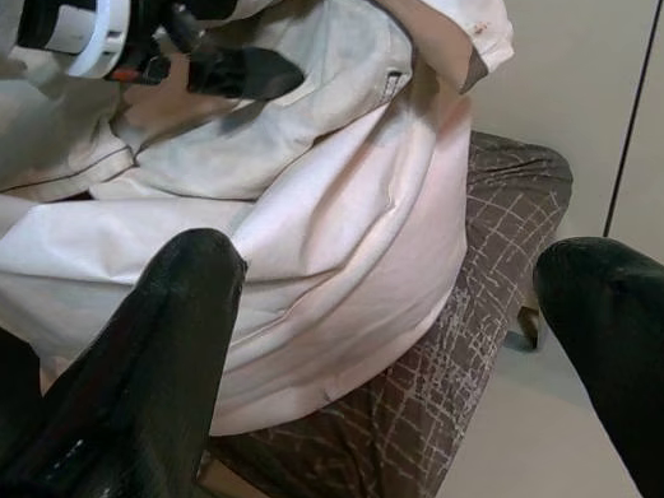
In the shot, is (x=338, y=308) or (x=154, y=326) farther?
(x=338, y=308)

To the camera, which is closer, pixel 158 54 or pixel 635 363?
pixel 635 363

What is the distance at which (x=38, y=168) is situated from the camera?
0.31m

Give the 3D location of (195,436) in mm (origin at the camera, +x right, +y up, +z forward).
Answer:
(-20, -28, 79)

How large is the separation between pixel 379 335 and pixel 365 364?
37 millimetres

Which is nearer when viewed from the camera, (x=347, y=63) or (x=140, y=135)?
(x=347, y=63)

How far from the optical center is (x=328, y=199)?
0.28 m

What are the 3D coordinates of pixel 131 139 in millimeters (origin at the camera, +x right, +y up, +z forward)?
(-126, 69, 324)

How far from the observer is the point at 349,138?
0.29 meters

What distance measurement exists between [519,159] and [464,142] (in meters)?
0.19

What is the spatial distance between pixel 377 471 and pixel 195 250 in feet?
1.15

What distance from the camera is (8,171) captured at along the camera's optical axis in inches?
12.61

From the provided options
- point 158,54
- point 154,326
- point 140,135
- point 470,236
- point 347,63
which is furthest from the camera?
point 470,236

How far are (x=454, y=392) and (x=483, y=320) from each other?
6.8 centimetres

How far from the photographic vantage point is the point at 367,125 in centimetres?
28.9

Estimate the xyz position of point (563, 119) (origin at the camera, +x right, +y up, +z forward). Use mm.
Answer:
(235, 132, 506)

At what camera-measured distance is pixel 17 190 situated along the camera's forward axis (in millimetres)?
315

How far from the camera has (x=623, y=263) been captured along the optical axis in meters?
0.08

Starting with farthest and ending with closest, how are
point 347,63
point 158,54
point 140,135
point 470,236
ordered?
1. point 470,236
2. point 140,135
3. point 347,63
4. point 158,54

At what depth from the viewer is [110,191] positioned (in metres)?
0.31

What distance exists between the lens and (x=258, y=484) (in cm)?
44.5

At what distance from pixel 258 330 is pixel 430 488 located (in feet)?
0.64

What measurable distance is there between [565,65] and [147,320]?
493 mm
